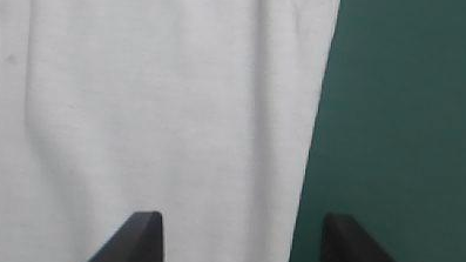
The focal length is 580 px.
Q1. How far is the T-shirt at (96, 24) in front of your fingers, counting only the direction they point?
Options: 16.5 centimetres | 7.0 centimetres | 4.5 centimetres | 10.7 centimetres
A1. 16.5 centimetres

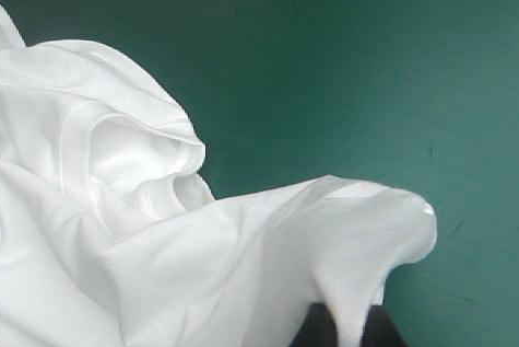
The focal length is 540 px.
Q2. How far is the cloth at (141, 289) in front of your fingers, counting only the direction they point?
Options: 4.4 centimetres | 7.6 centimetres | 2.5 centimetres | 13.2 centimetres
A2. 13.2 centimetres

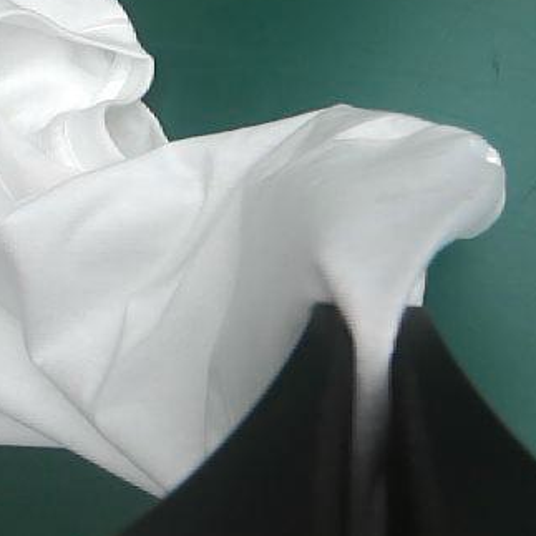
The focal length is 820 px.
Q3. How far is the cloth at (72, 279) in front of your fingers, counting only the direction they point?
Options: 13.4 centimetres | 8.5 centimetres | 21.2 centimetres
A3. 13.4 centimetres

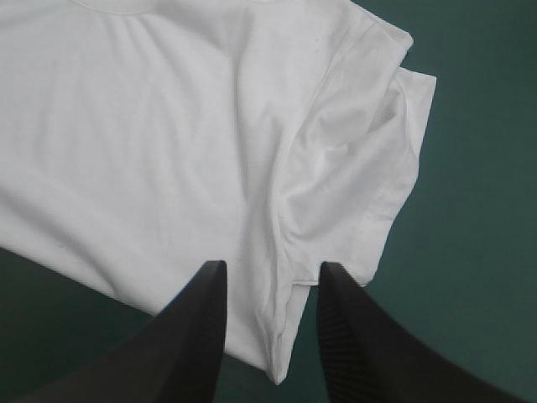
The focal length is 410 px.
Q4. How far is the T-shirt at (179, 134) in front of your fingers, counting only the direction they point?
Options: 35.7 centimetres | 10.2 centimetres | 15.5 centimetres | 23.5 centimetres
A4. 23.5 centimetres

